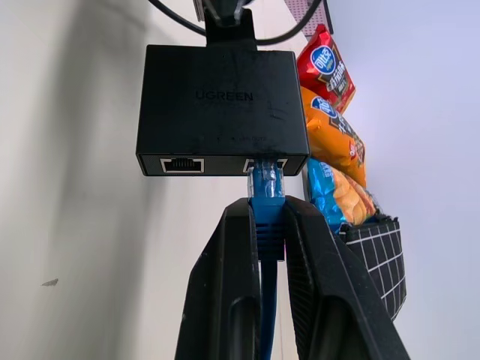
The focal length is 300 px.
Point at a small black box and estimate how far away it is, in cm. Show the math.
Position in the image: (222, 108)
Edge pixels: (140, 110), (302, 110)
Apparent size = 302 - 140 = 162 px
Real size ≈ 6.4 cm
Depth = focal length × real size / apparent size = 300 × 6.4 / 162 = 11.9 cm
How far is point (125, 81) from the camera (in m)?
0.232
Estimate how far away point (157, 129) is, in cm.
11.0
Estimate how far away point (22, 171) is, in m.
0.154
